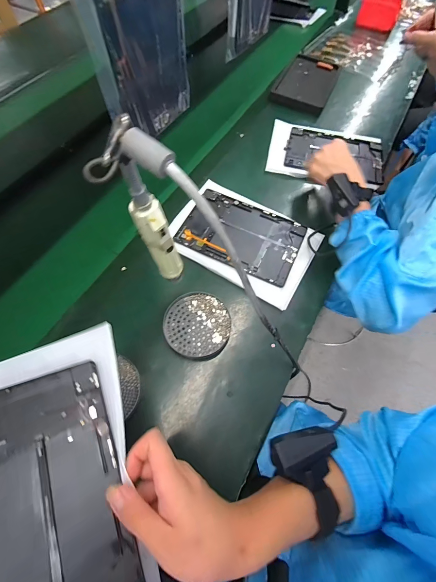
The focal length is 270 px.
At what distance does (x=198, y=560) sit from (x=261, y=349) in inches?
11.11

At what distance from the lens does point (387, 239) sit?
0.443 metres

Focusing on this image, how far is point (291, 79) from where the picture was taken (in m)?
0.813

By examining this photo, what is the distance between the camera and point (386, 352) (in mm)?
1190

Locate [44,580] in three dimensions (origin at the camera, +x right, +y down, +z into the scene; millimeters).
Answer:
(-148, 248, 234)

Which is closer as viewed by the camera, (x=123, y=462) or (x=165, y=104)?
(x=123, y=462)

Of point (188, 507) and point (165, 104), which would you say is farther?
point (165, 104)

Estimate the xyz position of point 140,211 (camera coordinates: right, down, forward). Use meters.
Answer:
(-0.080, -0.082, 0.282)

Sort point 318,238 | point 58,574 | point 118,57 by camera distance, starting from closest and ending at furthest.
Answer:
1. point 58,574
2. point 118,57
3. point 318,238

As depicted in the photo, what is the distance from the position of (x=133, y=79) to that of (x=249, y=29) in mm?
386

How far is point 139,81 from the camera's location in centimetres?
38.8

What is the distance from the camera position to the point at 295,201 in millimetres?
629

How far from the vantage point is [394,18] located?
98.4cm

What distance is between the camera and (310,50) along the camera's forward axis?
3.018 ft

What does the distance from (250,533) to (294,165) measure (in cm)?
68.2

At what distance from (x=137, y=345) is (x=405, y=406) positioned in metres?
1.164

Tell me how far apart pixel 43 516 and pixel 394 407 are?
125.3 centimetres

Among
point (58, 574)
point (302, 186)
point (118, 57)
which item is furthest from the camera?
point (302, 186)

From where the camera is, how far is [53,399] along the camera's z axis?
287 mm

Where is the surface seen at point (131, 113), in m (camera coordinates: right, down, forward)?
(-0.126, -0.258, 0.399)

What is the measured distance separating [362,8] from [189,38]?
2.635 feet

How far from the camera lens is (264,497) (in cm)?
27.2

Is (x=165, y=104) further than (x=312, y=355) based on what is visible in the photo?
No
